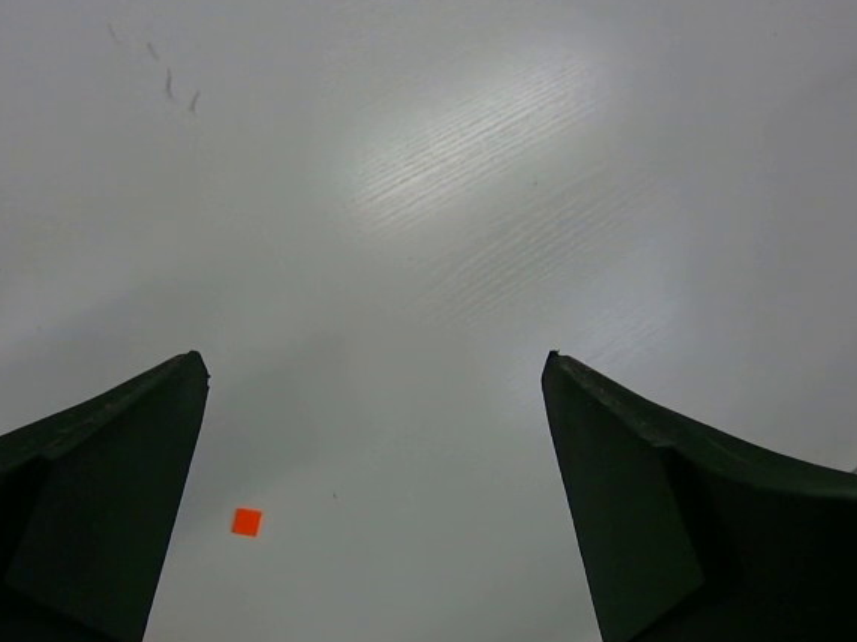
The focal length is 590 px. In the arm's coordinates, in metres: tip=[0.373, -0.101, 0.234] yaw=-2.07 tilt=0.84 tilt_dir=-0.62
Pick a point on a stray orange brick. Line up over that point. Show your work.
Stray orange brick: at (246, 522)
Going straight down, the gripper lands at: (337, 308)
Gap right in the picture ≈ -0.059 m
Gap up in the picture ≈ -0.137 m
Picture right, in the arm's axes = (cos(yaw), sin(yaw)) = (cos(-2.07), sin(-2.07)) = (-0.479, -0.878)
Picture up, in the arm's axes = (-sin(yaw), cos(yaw)) = (0.878, -0.479)
Move = gap right · picture right + gap up · picture up = -0.059 · (-0.479, -0.878) + (-0.137) · (0.878, -0.479) = (-0.092, 0.117) m
Goal = tip + move = (0.373, -0.101) + (-0.092, 0.117) = (0.281, 0.016) m
Length of the move = √((-0.092)² + 0.117²) = 0.149 m
Lined up already (within 0.02 m)? 0.149 ≥ 0.02, so no
